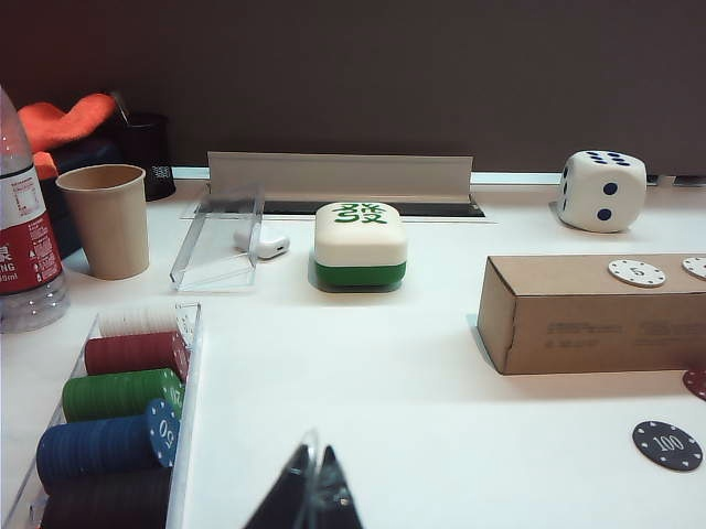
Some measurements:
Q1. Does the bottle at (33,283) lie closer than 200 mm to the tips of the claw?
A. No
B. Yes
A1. A

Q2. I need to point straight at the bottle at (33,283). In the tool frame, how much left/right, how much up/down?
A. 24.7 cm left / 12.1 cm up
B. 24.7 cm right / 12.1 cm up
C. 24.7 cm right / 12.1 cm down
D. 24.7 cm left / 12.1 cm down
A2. D

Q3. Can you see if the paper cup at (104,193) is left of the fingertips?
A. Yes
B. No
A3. A

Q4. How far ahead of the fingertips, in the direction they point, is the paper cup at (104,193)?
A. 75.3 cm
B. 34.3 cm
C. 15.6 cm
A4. B

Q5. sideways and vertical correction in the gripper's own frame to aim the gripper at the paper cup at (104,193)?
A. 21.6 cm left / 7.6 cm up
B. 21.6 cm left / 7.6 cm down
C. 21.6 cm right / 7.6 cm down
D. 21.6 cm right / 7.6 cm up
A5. B

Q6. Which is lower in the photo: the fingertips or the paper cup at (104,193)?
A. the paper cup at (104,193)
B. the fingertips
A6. B

